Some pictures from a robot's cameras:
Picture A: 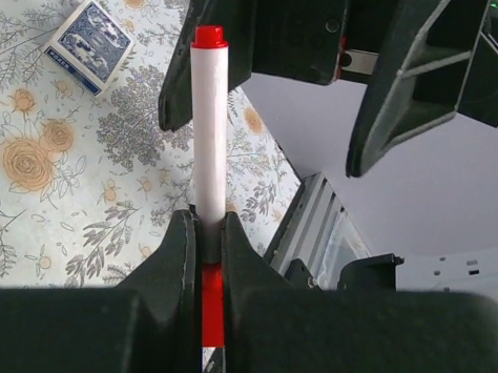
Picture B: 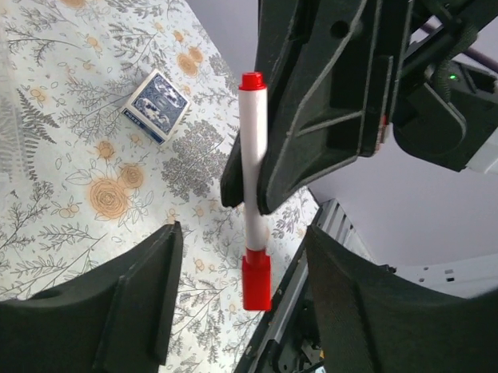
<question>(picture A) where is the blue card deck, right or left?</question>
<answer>left</answer>
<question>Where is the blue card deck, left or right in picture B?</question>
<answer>left</answer>
